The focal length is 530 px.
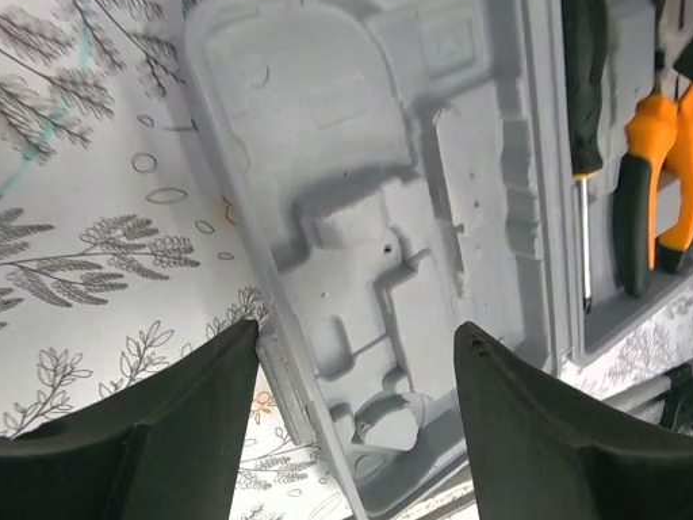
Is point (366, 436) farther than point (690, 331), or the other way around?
point (690, 331)

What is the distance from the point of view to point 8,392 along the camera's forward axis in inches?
5.91

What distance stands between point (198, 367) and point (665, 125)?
0.759 ft

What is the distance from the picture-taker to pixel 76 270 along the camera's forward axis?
0.150m

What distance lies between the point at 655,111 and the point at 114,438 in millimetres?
252

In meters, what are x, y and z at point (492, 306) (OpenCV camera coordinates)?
(0.067, 0.021, 0.238)

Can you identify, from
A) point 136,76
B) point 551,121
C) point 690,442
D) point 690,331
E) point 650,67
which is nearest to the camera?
point 690,442

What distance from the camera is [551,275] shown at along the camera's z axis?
0.231m

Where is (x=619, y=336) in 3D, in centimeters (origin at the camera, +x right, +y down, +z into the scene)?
(14.4, 4.0, 27.0)

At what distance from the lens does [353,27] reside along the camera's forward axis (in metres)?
0.171

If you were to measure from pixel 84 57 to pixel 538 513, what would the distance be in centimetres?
14.5

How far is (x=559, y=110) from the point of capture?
199 millimetres

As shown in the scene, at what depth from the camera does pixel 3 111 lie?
0.432 feet

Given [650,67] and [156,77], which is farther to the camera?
[650,67]

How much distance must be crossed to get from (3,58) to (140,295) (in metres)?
0.070

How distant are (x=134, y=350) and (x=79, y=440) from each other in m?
0.100

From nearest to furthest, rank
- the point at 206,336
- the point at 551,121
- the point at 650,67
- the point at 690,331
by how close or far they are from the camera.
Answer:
the point at 206,336
the point at 551,121
the point at 650,67
the point at 690,331

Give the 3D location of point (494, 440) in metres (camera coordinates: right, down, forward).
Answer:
(0.031, 0.037, 0.107)

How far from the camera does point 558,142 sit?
0.673 ft

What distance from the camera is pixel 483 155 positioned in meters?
0.206

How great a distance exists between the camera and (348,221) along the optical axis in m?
0.169

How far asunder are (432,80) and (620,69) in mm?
92

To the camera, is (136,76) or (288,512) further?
(288,512)
